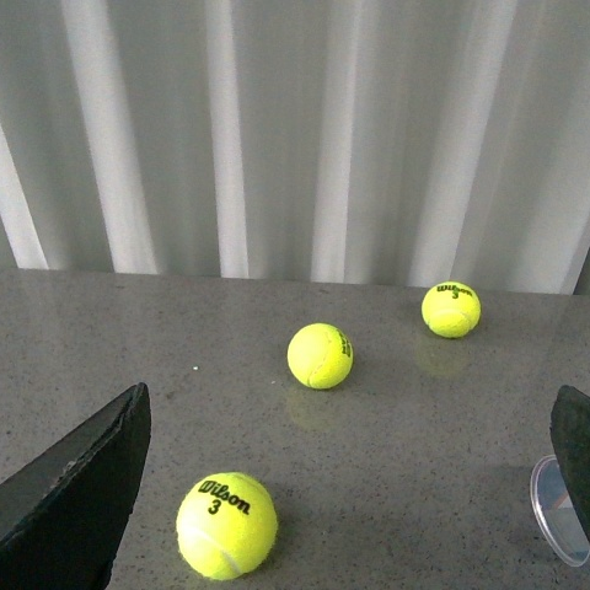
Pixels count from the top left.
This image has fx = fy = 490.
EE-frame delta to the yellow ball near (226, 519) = Left: 2 inches, down: 8 inches and forward: 5 inches.
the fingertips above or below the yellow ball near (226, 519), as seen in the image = Above.
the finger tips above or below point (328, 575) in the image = Above.
